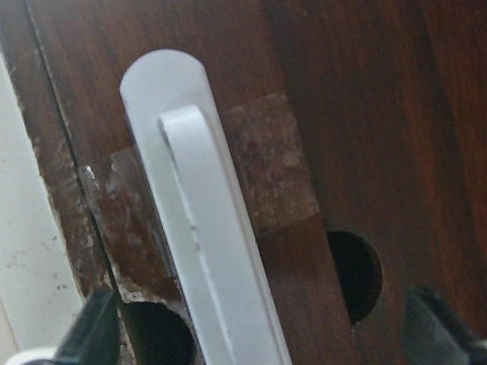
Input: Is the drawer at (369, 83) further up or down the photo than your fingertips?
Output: Up.
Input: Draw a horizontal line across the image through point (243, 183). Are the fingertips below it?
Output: Yes.
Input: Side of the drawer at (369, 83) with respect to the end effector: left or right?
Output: Right.
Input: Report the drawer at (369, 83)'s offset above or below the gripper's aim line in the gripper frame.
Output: 6.7cm up.
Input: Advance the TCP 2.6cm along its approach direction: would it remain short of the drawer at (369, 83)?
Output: Yes.
